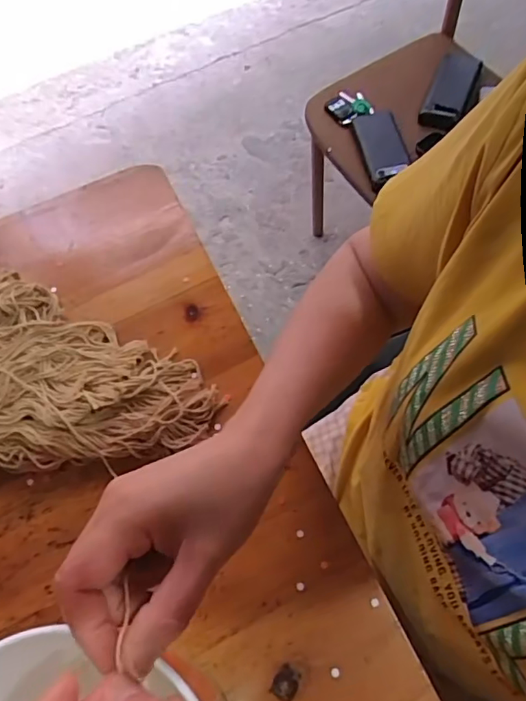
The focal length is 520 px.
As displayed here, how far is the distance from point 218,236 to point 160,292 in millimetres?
897

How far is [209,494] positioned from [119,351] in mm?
220

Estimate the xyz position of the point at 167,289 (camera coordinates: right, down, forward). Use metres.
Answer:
(-0.087, -0.056, 0.477)

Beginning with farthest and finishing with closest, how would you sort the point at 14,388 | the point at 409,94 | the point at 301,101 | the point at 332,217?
the point at 301,101
the point at 332,217
the point at 409,94
the point at 14,388

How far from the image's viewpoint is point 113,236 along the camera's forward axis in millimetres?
506

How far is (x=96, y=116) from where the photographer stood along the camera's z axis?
1.497 meters

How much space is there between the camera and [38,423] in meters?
0.403

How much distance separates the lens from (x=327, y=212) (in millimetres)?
1359

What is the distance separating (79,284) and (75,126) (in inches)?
48.32

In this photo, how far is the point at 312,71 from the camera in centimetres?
159.9

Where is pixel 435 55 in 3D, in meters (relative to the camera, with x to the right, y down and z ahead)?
(0.323, -0.553, 0.981)

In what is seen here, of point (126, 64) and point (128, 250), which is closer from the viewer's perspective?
point (128, 250)

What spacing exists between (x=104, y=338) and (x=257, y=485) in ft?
0.809

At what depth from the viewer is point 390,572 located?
0.403 m

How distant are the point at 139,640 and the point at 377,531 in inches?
9.30

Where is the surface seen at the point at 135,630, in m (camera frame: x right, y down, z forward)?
(-0.055, 0.121, 0.226)

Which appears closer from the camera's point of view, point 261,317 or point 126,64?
point 261,317

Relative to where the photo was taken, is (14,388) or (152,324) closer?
(14,388)

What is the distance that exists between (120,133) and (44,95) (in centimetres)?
31.0

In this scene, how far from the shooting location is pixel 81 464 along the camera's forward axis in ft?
1.344

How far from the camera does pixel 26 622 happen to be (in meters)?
0.373

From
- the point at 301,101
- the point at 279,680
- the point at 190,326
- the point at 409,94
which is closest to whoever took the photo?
the point at 279,680

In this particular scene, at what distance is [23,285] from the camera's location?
45.5 cm
